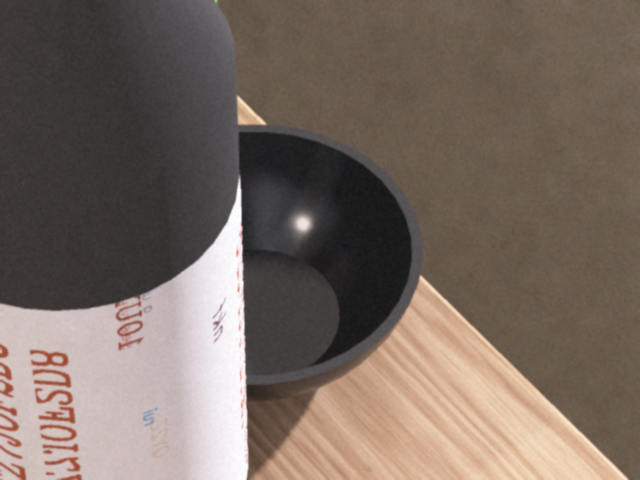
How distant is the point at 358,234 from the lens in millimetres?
732

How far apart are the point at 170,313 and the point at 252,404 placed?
0.527ft

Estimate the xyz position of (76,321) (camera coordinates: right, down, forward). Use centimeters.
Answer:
(-5.2, 1.7, 54.4)

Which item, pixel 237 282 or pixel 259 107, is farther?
pixel 259 107

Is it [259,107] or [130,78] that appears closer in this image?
[130,78]

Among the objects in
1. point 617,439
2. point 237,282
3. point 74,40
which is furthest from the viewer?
point 617,439

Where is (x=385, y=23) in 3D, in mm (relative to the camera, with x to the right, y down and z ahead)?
(34, -114, 1342)

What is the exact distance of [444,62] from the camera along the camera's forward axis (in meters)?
1.309

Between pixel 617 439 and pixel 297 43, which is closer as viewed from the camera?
pixel 617 439

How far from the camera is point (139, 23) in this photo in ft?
1.658

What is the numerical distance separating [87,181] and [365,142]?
920 mm

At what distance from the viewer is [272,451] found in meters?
0.701

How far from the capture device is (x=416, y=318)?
731 mm

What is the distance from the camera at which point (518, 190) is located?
130.9cm

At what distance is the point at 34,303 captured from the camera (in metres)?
0.539

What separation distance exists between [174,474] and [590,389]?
2.528 feet

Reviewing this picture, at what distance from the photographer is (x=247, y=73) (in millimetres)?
1514

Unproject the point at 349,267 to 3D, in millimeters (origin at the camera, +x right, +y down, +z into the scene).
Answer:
(8, 8, 732)

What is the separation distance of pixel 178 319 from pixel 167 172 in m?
0.048

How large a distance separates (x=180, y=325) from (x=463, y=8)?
2.384 ft

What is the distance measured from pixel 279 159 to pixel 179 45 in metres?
0.223

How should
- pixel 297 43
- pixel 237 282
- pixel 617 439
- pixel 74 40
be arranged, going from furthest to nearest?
pixel 297 43, pixel 617 439, pixel 237 282, pixel 74 40

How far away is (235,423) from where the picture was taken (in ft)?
2.015
